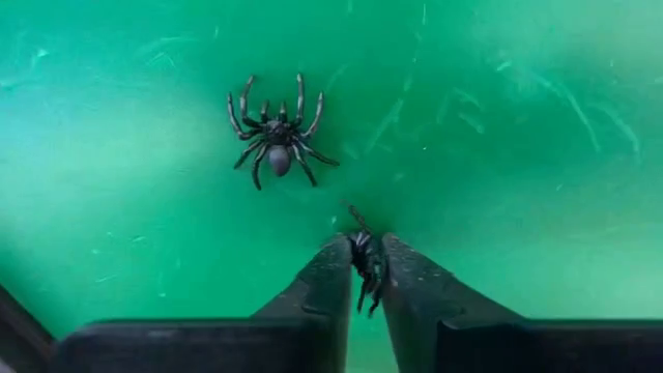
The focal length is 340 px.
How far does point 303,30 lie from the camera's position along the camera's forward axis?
0.074 m

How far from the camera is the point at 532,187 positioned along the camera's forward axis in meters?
0.090

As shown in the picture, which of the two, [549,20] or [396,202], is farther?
[396,202]

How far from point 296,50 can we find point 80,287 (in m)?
0.126

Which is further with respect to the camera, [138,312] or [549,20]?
[138,312]

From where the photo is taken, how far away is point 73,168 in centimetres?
9.9

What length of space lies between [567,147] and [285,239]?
3.23 inches

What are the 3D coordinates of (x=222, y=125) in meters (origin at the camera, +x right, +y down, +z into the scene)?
(-0.029, -0.017, 0.088)

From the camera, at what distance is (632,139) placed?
81mm

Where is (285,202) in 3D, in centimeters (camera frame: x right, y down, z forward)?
(-1.4, 0.4, 9.9)

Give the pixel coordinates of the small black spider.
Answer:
(365,266)

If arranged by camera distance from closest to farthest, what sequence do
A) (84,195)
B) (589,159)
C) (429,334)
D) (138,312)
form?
(429,334), (589,159), (84,195), (138,312)

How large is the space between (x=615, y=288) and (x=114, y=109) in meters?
0.159

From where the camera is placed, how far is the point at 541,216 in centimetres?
9.4

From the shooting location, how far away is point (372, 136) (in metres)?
0.086

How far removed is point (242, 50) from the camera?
7.7 cm

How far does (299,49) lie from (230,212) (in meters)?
0.053

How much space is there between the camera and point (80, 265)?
0.122 metres
